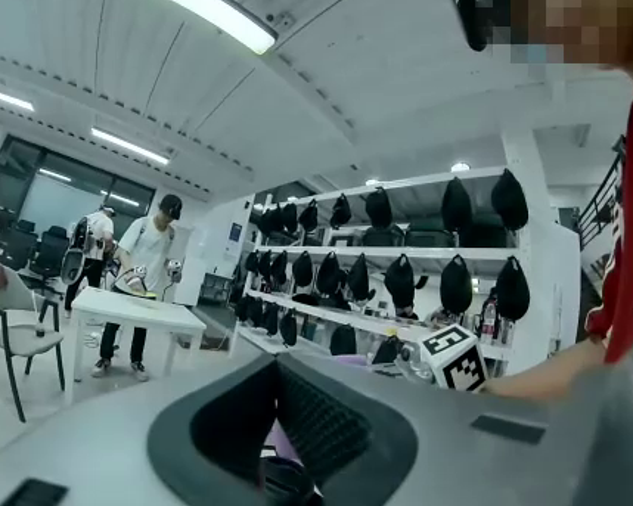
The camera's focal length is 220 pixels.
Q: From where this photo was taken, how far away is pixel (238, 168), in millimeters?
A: Approx. 3345 mm.
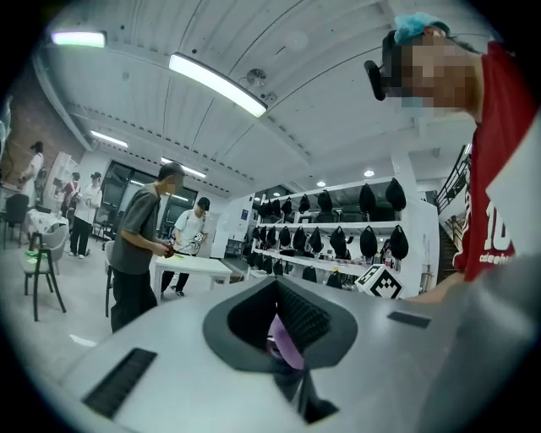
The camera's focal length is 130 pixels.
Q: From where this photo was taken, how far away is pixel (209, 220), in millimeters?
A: Approx. 4270 mm.
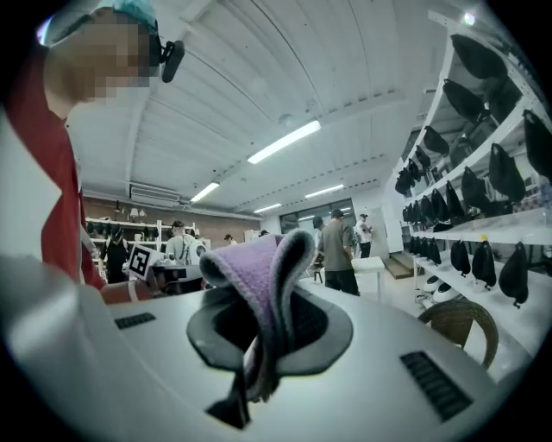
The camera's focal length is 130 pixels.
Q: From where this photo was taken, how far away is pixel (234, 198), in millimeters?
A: Approx. 4487 mm.
